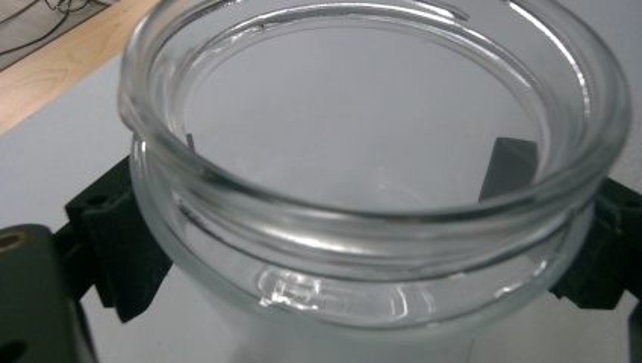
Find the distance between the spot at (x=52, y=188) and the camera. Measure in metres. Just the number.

0.189

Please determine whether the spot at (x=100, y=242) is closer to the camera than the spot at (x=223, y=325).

Yes

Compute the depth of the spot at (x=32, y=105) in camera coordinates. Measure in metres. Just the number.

0.239

